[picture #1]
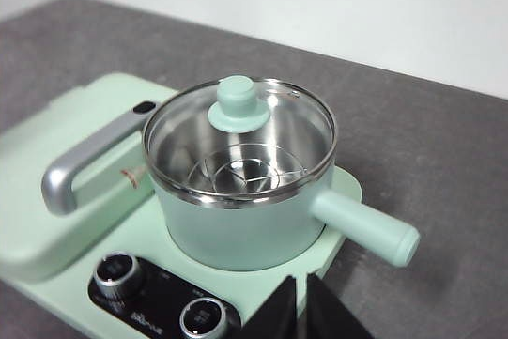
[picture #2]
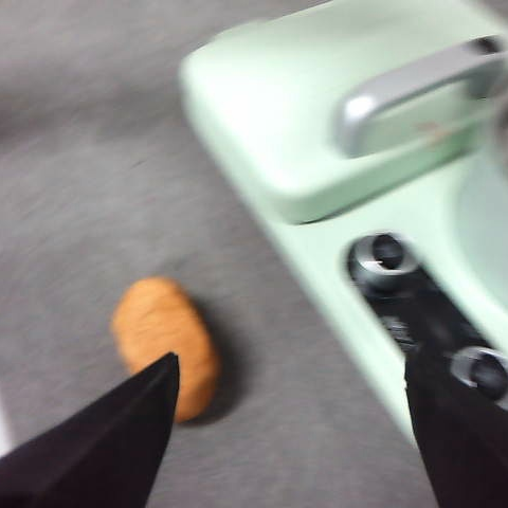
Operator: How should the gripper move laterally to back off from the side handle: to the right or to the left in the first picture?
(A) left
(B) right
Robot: (B) right
